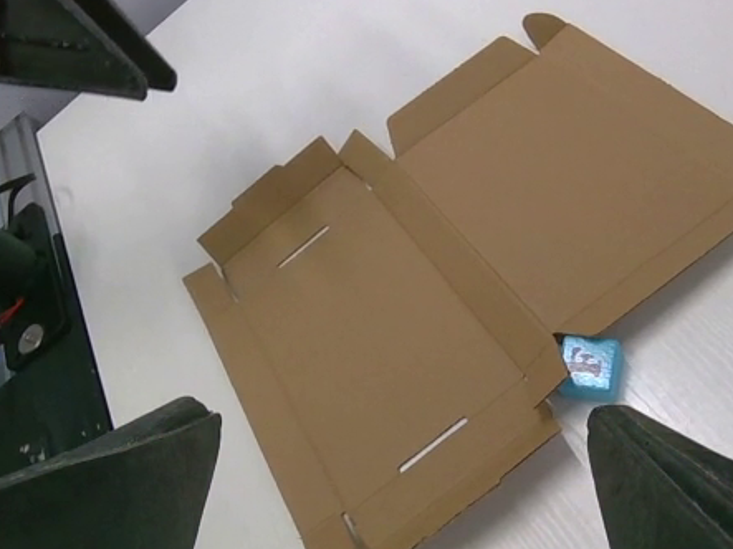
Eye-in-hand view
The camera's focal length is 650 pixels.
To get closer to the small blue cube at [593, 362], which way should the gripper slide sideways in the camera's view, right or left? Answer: right
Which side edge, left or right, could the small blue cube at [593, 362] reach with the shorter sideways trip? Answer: right
